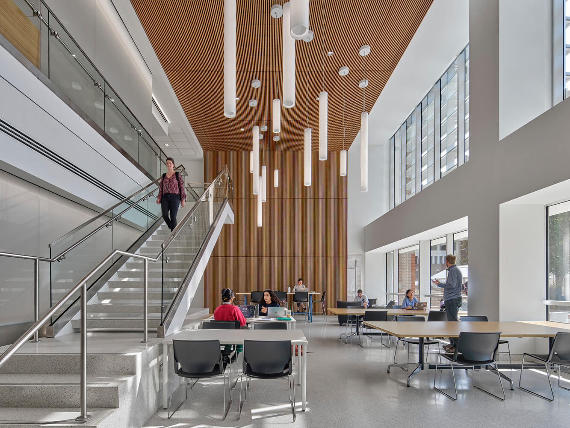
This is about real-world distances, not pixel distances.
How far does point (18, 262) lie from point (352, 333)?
6834mm

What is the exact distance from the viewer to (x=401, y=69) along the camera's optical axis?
34.6ft

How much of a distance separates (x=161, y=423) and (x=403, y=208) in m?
9.37

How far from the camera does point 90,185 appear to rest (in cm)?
686

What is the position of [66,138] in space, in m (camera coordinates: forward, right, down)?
(5.82, -3.03, -1.05)

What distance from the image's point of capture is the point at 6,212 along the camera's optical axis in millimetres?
5178

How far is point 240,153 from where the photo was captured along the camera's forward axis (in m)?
15.3

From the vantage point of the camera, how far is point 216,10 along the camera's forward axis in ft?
22.6

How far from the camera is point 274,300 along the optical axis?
26.5 feet

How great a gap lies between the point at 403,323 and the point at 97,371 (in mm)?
4134

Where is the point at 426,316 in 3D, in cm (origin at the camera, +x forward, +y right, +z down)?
(947, 318, 231)

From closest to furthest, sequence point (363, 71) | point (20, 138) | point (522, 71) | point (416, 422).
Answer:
1. point (416, 422)
2. point (20, 138)
3. point (522, 71)
4. point (363, 71)

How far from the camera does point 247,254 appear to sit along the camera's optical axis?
15.0 metres

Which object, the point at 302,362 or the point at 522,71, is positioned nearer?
the point at 302,362

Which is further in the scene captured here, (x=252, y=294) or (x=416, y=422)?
(x=252, y=294)

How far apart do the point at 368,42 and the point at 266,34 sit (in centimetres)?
190

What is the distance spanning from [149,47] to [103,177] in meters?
3.20

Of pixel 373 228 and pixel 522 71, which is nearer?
pixel 522 71

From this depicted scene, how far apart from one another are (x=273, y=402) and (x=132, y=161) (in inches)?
228

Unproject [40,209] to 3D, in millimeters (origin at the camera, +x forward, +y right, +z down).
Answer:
(6002, -3500, -59)

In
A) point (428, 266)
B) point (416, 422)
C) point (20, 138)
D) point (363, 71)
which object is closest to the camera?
point (416, 422)

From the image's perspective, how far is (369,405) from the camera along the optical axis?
4.54 metres

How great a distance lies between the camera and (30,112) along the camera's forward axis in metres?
4.92
